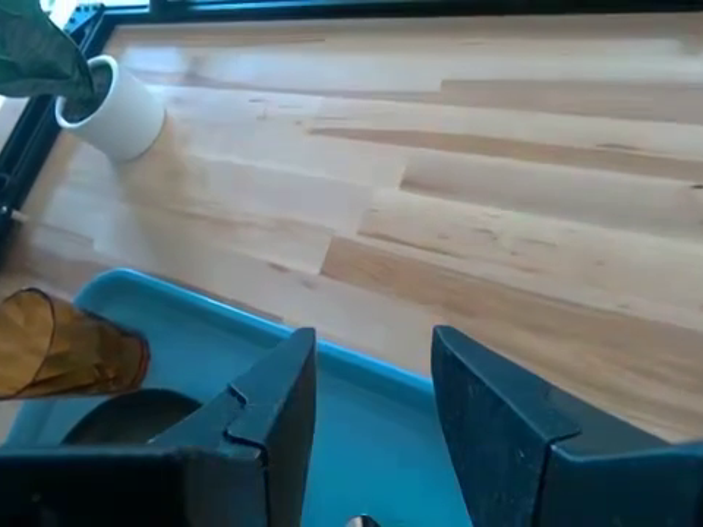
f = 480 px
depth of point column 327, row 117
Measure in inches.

about 18.7in

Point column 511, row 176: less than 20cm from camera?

no

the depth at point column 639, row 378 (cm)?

about 30.9cm

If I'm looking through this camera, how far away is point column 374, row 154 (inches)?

about 17.3in

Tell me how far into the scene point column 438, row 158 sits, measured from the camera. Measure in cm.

about 41.3cm

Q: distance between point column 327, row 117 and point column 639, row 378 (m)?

about 0.345m

